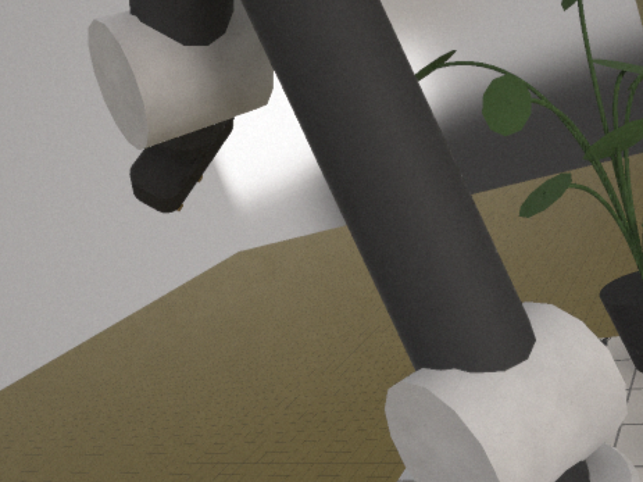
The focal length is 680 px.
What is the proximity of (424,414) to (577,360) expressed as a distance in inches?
3.93

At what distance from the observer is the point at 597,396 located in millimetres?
410

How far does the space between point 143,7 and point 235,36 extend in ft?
0.235

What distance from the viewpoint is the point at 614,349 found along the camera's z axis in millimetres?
664

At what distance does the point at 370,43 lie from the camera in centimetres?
40.3

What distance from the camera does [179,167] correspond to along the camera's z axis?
66.5 centimetres

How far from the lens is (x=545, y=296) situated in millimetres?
2593

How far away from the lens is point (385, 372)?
8.034 feet

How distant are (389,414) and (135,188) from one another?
35.3cm

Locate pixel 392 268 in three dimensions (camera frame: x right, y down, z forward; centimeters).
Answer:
(4.3, 1.7, 41.2)

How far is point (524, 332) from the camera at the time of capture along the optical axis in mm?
414

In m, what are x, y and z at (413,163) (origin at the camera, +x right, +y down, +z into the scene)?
(0.055, -0.046, 0.401)

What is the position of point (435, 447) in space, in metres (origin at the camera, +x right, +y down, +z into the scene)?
(0.070, 0.128, 0.417)

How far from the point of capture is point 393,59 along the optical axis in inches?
16.16

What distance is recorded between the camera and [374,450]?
1946 millimetres
